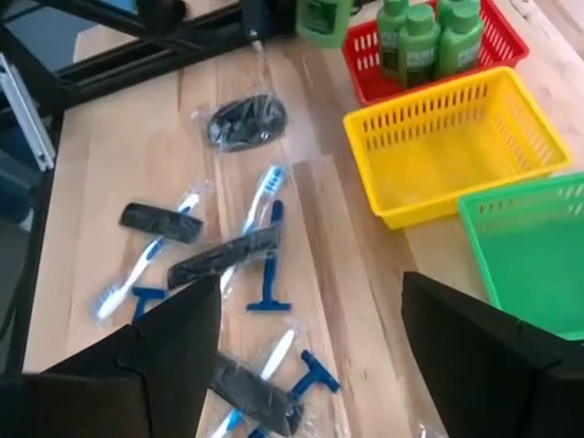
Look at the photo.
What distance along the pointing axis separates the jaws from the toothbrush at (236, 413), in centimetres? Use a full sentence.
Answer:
In the gripper's forward direction, the gap from the tips to the toothbrush at (236, 413) measures 14.9 centimetres.
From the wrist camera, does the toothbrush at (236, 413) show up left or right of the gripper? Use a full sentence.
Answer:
To grasp the toothbrush at (236, 413), the jaws have to slide left.
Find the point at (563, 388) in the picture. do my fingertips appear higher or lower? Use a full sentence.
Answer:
In the picture, the fingertips appear higher than the point at (563, 388).
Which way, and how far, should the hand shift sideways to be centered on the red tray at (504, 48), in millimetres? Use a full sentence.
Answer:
The lateral shift required before the jaws line up with the red tray at (504, 48) is 199 millimetres right.
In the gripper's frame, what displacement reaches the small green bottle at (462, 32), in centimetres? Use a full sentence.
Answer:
Move the gripper 14.8 centimetres right, 9.0 centimetres up and 28.3 centimetres forward.
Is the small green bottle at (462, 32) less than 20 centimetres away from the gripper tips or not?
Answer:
No
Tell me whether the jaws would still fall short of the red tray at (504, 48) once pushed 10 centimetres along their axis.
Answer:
Yes
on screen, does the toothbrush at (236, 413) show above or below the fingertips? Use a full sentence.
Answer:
In the photo, the toothbrush at (236, 413) is below the fingertips.
